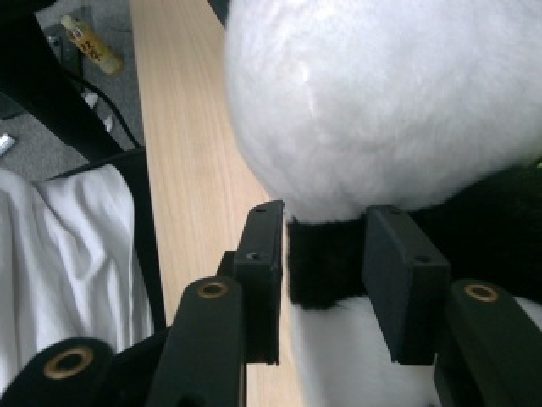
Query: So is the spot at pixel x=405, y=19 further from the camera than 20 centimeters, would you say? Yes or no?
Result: no
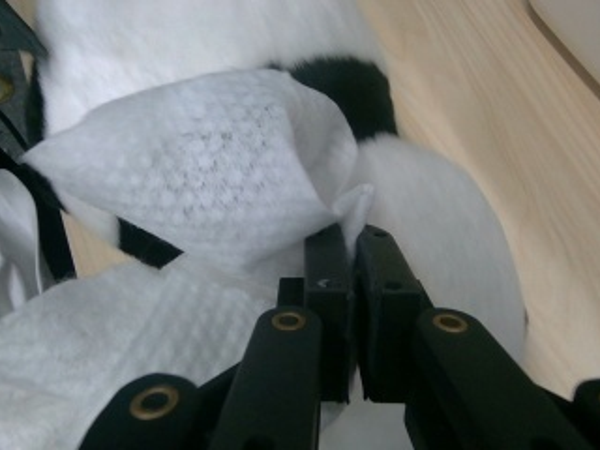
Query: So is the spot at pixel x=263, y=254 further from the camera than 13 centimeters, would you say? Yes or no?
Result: no
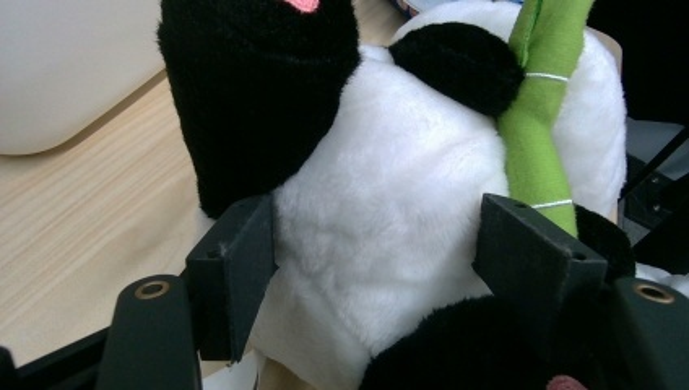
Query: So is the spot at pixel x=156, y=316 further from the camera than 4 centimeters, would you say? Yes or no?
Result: yes
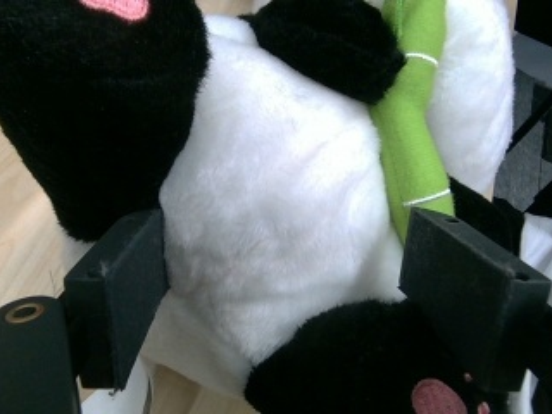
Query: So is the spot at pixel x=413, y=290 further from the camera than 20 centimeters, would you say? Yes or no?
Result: no
